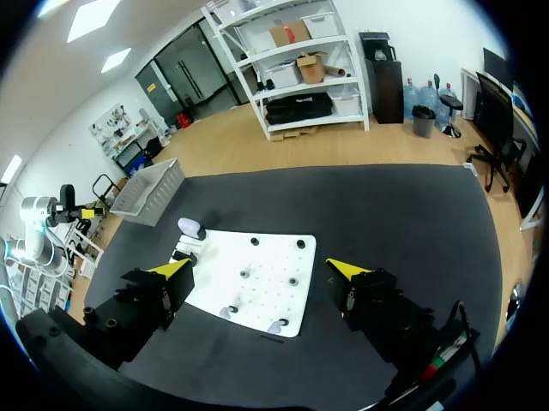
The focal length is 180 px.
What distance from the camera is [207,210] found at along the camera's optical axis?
42.9cm

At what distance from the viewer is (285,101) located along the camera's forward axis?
1.83 meters

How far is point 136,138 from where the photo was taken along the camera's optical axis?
9.507ft

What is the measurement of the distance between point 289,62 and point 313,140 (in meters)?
0.83

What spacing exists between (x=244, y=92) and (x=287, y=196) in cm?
363.3

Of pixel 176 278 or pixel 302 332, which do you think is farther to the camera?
pixel 302 332

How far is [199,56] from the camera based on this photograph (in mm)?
2641

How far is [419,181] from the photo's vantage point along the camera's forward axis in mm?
253

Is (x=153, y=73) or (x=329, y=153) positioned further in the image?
(x=153, y=73)

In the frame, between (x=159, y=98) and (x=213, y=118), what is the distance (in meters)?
1.49

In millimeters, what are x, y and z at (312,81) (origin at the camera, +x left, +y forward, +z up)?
(-432, 1335, 1055)

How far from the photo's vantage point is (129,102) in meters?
2.71

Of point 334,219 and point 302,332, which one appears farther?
point 334,219

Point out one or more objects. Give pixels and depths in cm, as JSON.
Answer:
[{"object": "board", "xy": [274, 258], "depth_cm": 27.6}]

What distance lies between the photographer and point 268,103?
1.90 metres

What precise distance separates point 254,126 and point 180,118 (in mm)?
2354

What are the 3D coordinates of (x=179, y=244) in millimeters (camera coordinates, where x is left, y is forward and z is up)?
(193, 375, -103)

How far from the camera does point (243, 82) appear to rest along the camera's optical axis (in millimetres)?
1538
